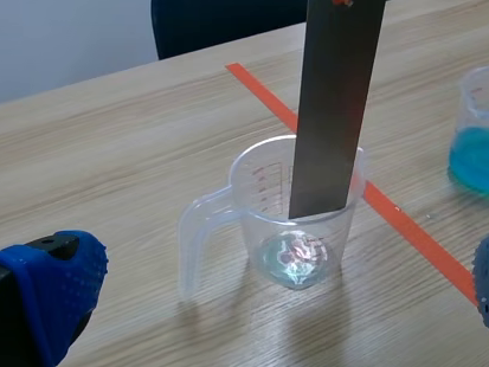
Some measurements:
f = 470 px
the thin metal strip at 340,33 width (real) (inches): 1.5
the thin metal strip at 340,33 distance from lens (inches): 9.2
